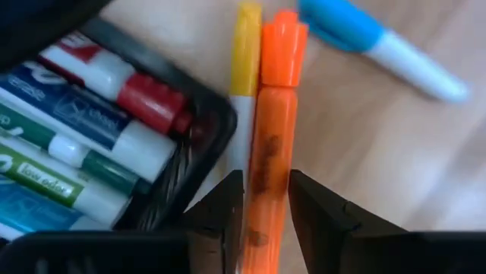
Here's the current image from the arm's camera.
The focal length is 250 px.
lateral correction for the blue-and-white marker seen at (387,42) = right
claw alignment to the orange marker seen at (271,144) = 1 mm to the right, then 19 mm up
sideways offset of the yellow-capped white marker seen at (244,84) from fingertips = 10 mm to the left
the blue-and-white marker seen at (387,42) axial distance ahead of gripper = 14 mm
Vertical TCP aim correction toward the blue-and-white marker seen at (387,42) (wrist cam) = up
